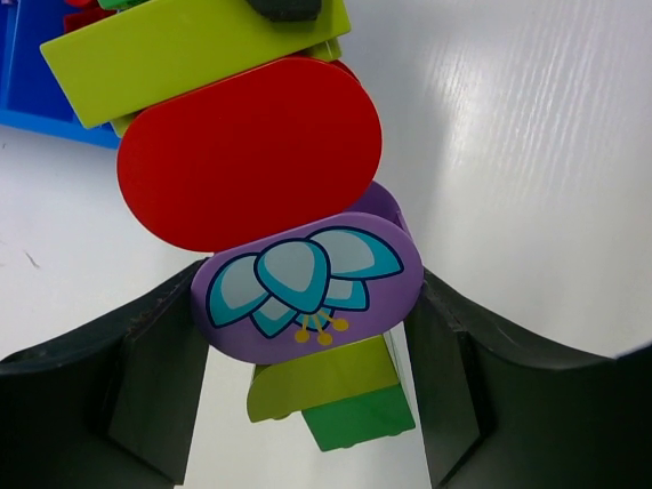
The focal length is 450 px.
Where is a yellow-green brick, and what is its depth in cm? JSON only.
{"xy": [199, 34], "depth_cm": 8.9}
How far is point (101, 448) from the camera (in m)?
0.073
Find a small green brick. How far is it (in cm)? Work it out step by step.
Location: (378, 414)
Endpoints: (312, 433), (408, 406)
Apparent size = sqrt((408 - 312)**2 + (433 - 406)**2) = 100 px
Real size ~ 3.0 cm
Depth = focal length * real size / apparent size = 450 * 3.0 / 100 = 13.5 cm
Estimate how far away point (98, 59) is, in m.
0.091
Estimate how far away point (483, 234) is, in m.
0.285
